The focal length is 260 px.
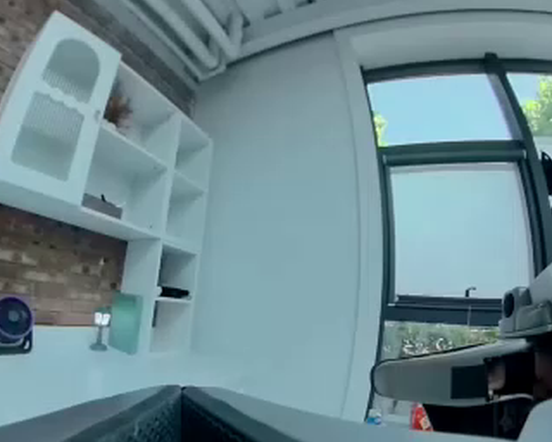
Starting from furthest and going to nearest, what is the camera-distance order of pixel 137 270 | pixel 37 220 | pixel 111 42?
pixel 111 42, pixel 137 270, pixel 37 220

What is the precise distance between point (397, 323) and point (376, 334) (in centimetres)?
34.9

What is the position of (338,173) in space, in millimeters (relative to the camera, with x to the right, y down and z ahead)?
(306, -228, 1332)

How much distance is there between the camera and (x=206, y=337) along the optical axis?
1.24 metres

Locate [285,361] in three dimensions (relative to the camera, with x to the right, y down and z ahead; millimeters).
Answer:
(73, 619, 1102)

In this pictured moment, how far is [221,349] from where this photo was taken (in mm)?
1199

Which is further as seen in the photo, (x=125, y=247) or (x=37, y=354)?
(x=125, y=247)

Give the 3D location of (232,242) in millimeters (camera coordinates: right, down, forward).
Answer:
(-229, 113, 1388)

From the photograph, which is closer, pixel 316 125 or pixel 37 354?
pixel 37 354

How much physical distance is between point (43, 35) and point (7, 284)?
0.88m

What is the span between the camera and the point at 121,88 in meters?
0.92

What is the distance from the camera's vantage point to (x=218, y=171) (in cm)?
157.8

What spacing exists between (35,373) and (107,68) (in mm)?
1053

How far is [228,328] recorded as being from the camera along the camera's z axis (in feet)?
4.03

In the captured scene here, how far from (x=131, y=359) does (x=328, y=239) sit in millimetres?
982

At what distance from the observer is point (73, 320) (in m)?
0.82

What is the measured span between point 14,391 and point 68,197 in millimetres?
550

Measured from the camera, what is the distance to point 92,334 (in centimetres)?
82.4

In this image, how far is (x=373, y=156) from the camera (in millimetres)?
1308

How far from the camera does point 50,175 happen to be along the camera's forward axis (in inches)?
22.24

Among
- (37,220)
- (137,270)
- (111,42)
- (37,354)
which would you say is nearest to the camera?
(37,354)

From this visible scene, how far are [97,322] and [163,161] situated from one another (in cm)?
74.1

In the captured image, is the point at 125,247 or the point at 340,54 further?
the point at 340,54
